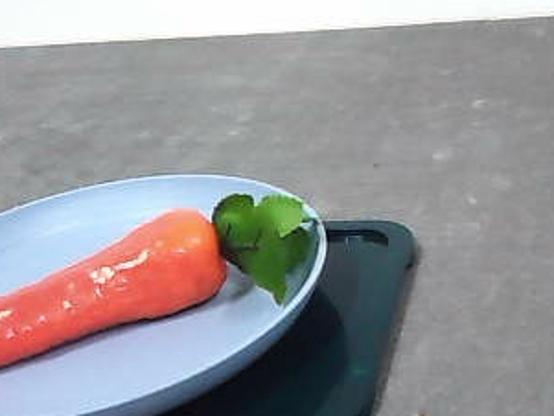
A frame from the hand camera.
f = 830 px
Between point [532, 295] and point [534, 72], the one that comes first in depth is point [532, 295].
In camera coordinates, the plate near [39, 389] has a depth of 34.5 centimeters.
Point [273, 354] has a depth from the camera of 34.2 centimeters.
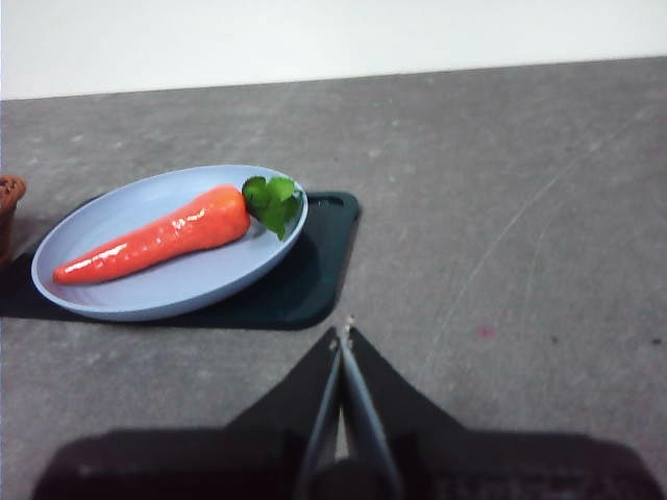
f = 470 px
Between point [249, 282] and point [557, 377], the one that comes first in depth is point [557, 377].
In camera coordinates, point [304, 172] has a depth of 47.1 centimeters.
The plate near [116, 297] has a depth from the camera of 32.4 centimeters.
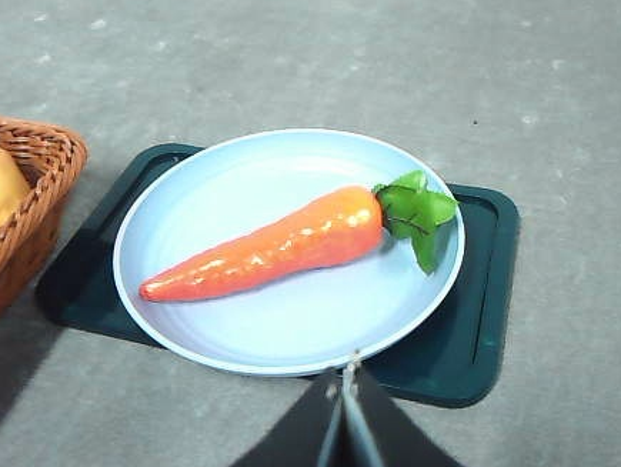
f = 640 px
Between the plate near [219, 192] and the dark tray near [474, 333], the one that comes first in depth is the dark tray.
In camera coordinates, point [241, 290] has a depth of 36.5 centimeters.
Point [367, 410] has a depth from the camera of 10.5 centimeters.
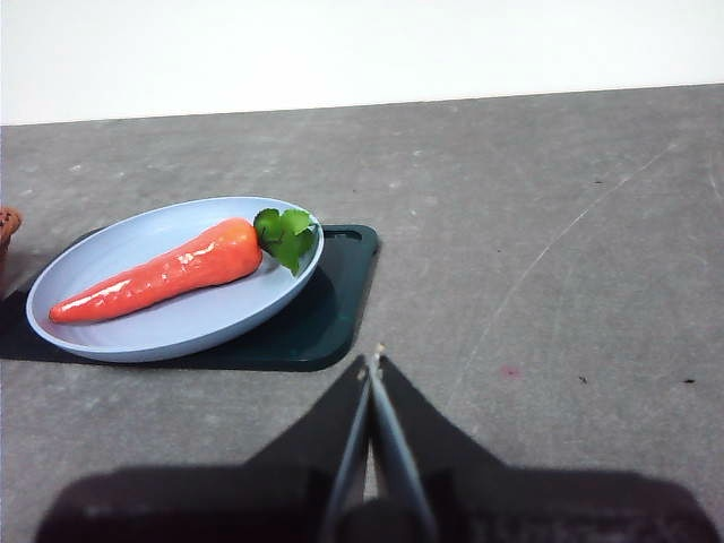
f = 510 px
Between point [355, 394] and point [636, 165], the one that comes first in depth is point [355, 394].
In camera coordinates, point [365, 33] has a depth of 68.1 centimeters.
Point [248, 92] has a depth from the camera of 74.5 centimeters.
